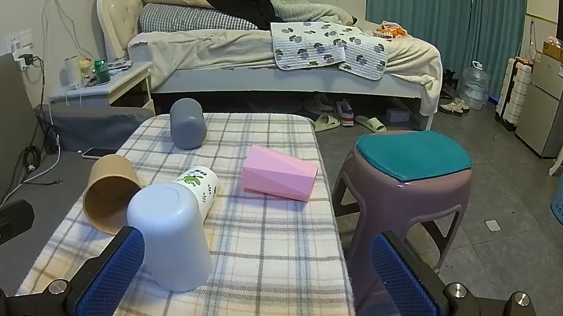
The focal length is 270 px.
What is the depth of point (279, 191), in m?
0.370
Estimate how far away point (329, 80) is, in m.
1.498
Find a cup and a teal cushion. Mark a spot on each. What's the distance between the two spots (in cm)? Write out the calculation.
Cup: at (201, 180), depth ~ 33.6 cm
Teal cushion: at (407, 156), depth ~ 55.7 cm
Offset across the image ~ 41.3 cm
Depth offset = 55.7 - 33.6 = 22.1 cm
Distance = sqrt(offset across the image**2 + depth offset**2) = sqrt(41.3**2 + 22.1**2) = 46.8 cm
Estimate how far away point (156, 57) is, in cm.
147.5
